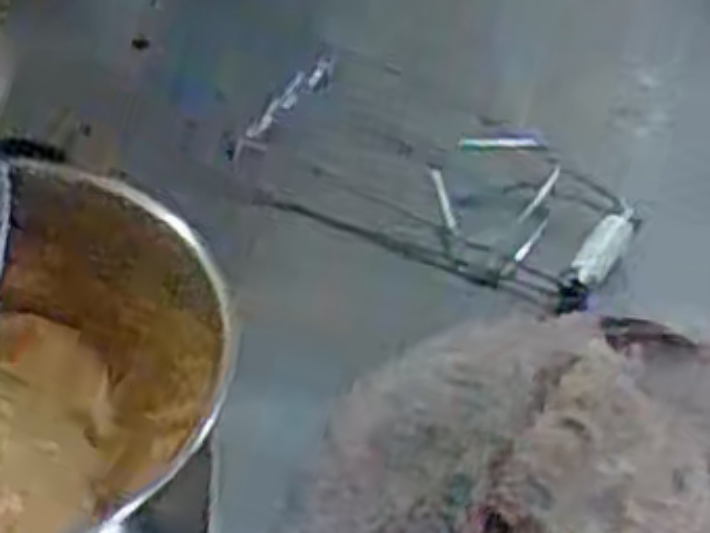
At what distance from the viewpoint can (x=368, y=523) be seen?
52.6cm

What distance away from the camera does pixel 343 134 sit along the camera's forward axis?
0.74 m

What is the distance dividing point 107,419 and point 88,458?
0.69 inches

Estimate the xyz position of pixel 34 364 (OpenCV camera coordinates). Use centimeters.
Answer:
(-12.7, 3.9, 53.7)

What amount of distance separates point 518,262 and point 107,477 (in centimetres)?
22.8

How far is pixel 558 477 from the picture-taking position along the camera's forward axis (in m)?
0.51

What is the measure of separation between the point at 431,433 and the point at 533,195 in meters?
0.20

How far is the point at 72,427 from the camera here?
0.54 metres

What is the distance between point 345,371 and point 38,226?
0.530 ft

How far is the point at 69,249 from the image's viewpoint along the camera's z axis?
536 mm

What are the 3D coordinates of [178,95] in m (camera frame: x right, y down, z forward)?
(-0.111, -0.108, 0.867)

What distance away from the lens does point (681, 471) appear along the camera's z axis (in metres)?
0.53

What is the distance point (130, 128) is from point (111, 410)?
321 millimetres

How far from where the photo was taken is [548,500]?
50.5cm

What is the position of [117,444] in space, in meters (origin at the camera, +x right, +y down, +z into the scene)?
(-0.093, 0.070, 0.537)

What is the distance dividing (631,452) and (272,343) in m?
0.17

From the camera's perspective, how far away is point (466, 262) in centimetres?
66.1

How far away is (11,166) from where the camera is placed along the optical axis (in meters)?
0.52
